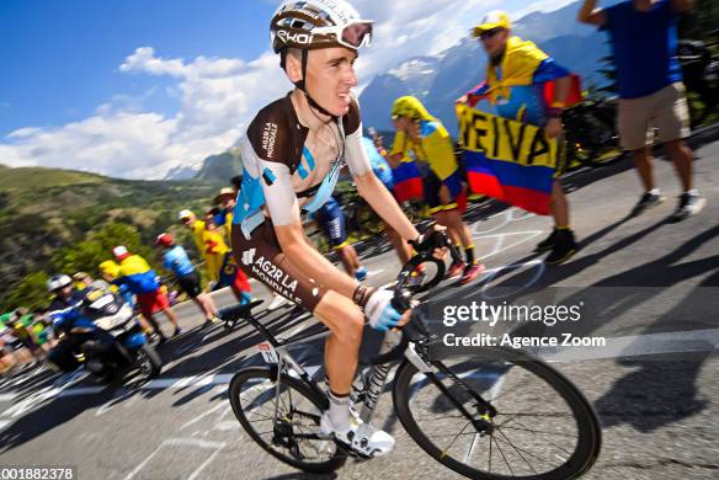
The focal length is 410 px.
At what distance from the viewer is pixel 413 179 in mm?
6415

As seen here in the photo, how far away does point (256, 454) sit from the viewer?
316cm

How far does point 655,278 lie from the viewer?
3477 millimetres

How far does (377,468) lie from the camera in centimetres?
254

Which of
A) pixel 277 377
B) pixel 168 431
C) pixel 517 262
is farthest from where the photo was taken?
pixel 517 262

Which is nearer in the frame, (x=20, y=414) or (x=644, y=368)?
(x=644, y=368)

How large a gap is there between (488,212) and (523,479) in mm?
7432

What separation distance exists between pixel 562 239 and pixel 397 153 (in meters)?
2.64

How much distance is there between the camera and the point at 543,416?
208 cm

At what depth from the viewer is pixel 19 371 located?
41.3ft

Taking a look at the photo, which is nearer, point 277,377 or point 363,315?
point 363,315

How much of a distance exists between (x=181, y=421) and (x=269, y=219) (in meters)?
2.92

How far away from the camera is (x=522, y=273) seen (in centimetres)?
470

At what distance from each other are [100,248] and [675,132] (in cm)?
5664

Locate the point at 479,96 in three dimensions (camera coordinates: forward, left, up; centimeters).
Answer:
(494, -144, 172)

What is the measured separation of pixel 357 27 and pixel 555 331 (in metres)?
2.67

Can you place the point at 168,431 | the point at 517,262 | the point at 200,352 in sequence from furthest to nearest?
1. the point at 200,352
2. the point at 517,262
3. the point at 168,431

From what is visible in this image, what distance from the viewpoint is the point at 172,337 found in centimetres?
911

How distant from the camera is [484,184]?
17.1ft

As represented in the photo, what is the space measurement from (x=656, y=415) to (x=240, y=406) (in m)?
2.61

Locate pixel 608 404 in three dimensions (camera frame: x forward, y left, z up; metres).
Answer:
(2.34, -1.42, -0.93)

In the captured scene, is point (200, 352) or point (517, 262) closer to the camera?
point (517, 262)

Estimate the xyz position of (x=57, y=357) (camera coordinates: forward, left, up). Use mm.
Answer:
(6856, 5021, -1951)
